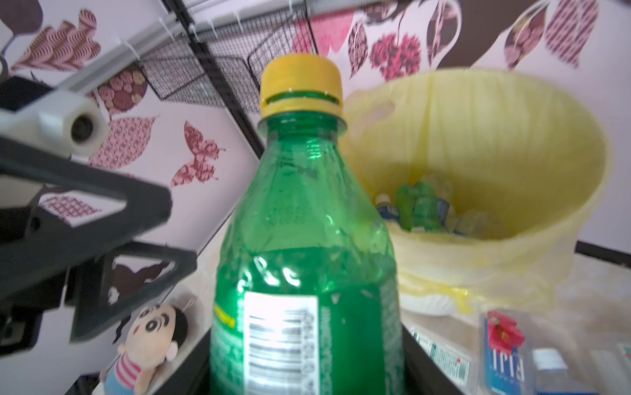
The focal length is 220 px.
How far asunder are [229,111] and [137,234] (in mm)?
676

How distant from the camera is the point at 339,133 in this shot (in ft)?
0.28

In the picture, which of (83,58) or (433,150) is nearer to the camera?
(433,150)

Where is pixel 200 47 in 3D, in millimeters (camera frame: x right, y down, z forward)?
(-266, -331, 559)

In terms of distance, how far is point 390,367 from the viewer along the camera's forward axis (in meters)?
0.06

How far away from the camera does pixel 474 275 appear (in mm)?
206

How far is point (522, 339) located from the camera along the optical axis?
30.3cm

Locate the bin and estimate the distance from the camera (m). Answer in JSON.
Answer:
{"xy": [511, 137], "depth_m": 0.297}

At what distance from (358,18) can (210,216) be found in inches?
25.39

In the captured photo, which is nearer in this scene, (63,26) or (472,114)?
(472,114)

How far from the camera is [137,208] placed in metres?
0.09

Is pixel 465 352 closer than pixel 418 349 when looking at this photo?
No

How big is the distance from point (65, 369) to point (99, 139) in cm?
70.5

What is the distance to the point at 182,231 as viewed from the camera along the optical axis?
2.196 ft

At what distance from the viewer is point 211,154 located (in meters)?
0.69

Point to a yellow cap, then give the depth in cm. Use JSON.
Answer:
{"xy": [302, 80], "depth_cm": 7.8}

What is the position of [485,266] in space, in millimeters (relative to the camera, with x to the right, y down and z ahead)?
(146, 60, 179)

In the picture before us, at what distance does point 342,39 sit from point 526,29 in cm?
24.9

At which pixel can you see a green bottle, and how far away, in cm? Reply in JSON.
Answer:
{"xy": [416, 204], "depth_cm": 35.8}

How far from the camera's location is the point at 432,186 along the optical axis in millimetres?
391
